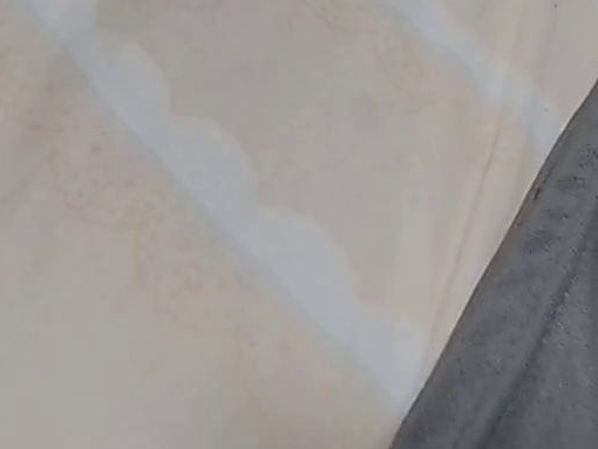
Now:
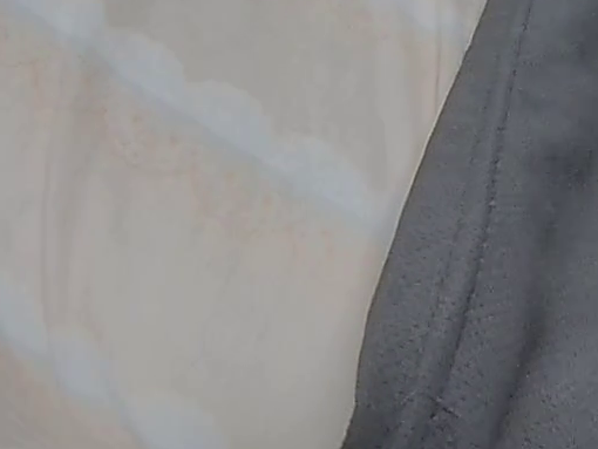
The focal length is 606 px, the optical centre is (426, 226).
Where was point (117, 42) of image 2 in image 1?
[103, 49]
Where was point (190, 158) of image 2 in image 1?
[142, 212]
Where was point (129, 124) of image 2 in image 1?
[83, 154]
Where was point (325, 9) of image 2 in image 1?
[368, 54]
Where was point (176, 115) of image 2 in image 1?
[142, 153]
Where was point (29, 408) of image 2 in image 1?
out of view
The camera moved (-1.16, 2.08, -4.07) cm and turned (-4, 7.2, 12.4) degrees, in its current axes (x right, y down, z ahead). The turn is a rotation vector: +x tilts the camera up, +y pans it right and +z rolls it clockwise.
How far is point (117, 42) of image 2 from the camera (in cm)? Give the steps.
Match in image 1: (103, 49)
Lens distortion: too large to triangulate
Estimated depth ≈ 15.5 cm
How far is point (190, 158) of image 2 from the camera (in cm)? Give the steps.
Match in image 1: (142, 212)
Lens distortion: too large to triangulate
Estimated depth ≈ 14.9 cm
